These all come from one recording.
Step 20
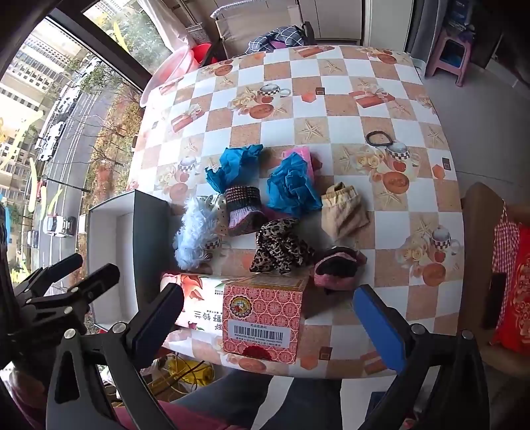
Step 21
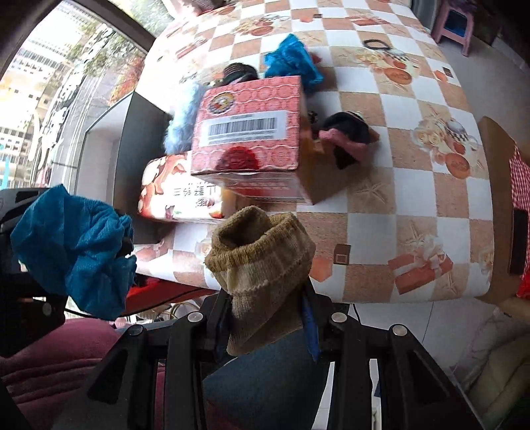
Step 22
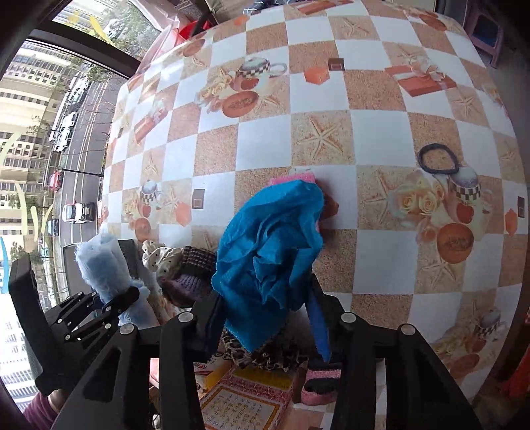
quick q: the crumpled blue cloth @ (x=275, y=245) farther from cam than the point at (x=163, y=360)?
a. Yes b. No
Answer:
a.
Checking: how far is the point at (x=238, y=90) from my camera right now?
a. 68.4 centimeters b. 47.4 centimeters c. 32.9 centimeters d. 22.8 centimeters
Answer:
d.
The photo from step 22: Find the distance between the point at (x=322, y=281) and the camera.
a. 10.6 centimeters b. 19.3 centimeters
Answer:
b.
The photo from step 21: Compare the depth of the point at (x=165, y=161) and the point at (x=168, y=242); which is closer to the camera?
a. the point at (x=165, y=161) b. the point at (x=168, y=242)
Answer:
a.
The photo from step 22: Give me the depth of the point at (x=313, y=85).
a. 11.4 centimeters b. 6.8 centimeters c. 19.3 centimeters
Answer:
c.
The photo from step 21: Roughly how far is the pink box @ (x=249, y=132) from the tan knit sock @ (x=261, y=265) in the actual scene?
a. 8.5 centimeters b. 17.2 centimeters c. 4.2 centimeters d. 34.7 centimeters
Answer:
a.
